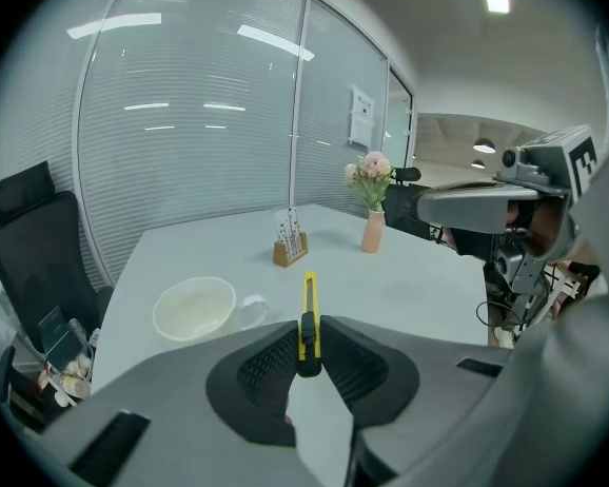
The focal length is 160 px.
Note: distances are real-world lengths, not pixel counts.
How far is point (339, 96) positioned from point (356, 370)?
143.2cm

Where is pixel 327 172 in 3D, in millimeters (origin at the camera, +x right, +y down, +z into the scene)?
(165, -529, 1107)

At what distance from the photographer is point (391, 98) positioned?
129.5cm

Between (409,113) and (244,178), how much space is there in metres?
2.583

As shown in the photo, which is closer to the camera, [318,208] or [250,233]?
[250,233]

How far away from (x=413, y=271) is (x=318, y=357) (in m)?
0.404

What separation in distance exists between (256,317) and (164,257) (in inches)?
14.34

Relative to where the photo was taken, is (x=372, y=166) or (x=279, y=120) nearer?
(x=372, y=166)

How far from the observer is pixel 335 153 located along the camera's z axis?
1086 millimetres

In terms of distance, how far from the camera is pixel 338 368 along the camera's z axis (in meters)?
0.078

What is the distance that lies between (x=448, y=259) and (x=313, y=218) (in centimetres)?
60.6

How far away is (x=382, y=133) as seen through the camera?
1.347m

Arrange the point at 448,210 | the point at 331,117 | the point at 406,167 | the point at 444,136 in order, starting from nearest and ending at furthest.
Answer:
the point at 448,210
the point at 331,117
the point at 406,167
the point at 444,136

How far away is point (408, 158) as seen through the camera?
1959 millimetres

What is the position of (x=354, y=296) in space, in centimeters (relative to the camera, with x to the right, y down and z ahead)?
(10.1, 10.9, 30.6)

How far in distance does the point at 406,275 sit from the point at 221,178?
2.833 feet

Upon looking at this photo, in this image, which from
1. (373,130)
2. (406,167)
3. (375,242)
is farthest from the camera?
(406,167)

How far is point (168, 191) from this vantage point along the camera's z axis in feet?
1.903

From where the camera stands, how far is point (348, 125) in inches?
41.38

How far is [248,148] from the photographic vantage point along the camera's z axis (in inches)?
28.60

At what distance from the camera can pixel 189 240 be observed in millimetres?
493

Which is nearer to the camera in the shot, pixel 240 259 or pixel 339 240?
pixel 240 259

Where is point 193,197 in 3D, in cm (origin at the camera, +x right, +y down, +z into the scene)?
(-53.5, -21.6, 66.4)
